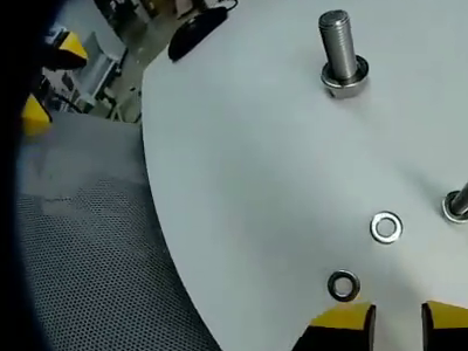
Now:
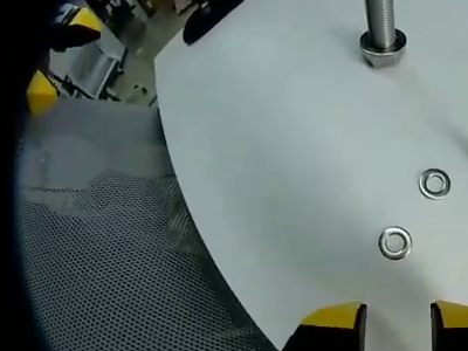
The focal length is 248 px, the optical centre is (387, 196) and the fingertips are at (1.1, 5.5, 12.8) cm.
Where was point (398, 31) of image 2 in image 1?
[361, 58]
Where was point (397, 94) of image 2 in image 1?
[355, 128]
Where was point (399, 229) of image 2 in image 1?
[347, 271]
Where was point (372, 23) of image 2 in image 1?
[331, 54]
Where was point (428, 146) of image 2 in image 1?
[382, 187]
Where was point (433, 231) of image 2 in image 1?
[383, 272]
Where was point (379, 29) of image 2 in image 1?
[338, 60]
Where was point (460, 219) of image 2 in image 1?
[413, 259]
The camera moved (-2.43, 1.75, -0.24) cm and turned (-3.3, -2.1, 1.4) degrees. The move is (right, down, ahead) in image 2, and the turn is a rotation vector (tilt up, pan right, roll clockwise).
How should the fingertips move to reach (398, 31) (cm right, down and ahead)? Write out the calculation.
Match in image 1: (361, 58)
Lens distortion: too large to triangulate
Depth ~ 16.3 cm
Right of the camera ~ 0.9 cm
Down from the camera ~ -12.9 cm
From the fingertips = (right, down, depth) - fingertips = (0.9, -12.9, 16.3) - (1.1, 5.5, 12.8) = (-0.2, -18.4, 3.5) cm
If I closed now, would that point be between the fingertips? no
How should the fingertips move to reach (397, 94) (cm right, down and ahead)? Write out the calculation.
Match in image 1: (355, 128)
Lens distortion: small
Corrected for the turn = (355, 128) rotated by (3.3, 2.1, -1.4) degrees = (362, 113)
Disparity in x = 362 - 397 = -35 px
Pixels from centre = 362 - 387 = -25 px
Depth = (focal length * move right - pixels from centre * move ahead) / disparity = (248 * (-2.43) - (-25) * (-0.24)) / (-35) = (-602.64 - 6) / (-35) = -608.64 / (-35) = 17.4 cm
Right of the camera ~ 0.7 cm
Down from the camera ~ -7.6 cm
From the fingertips = (right, down, depth) - fingertips = (0.7, -7.6, 17.4) - (1.1, 5.5, 12.8) = (-0.4, -13.1, 4.6) cm
If I closed now, would that point be between the fingertips? no
